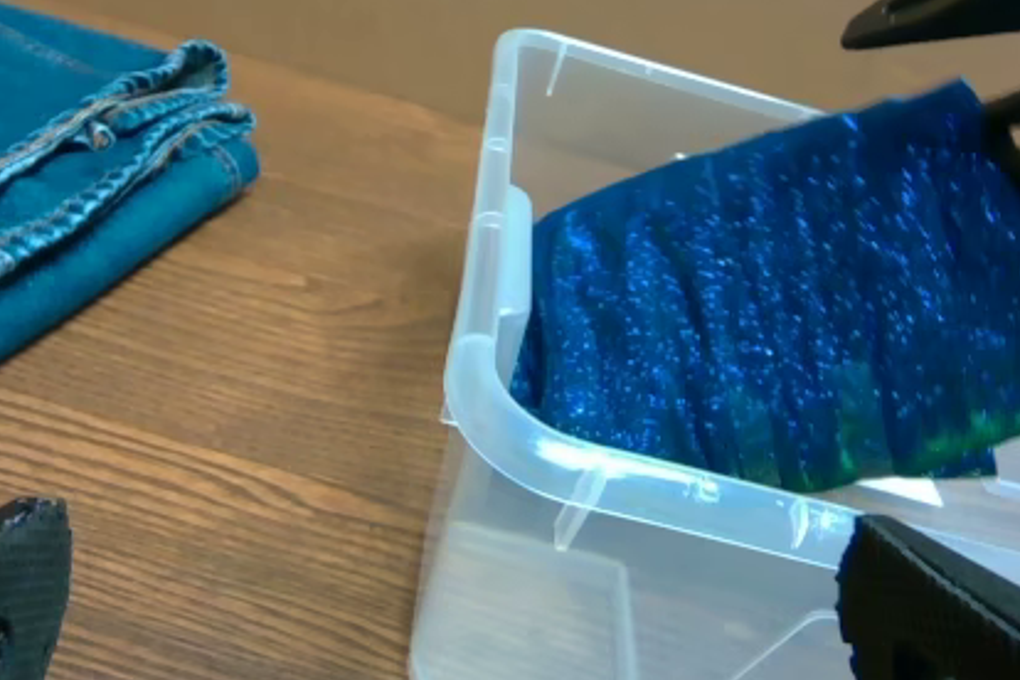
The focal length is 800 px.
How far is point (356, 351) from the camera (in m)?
0.367
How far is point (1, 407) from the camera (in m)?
0.293
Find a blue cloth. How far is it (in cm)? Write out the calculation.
Location: (811, 296)
Edge pixels: (765, 137), (852, 479)
Apparent size = √((852 − 765)² + (479 − 137)²) = 353 px
Physical size ≈ 12.1 cm
Distance = focal length × physical size ÷ apparent size = 800 × 12.1 ÷ 353 = 27.4 cm
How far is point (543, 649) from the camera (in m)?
0.208
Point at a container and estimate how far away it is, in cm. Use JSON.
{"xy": [627, 572], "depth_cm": 17.9}
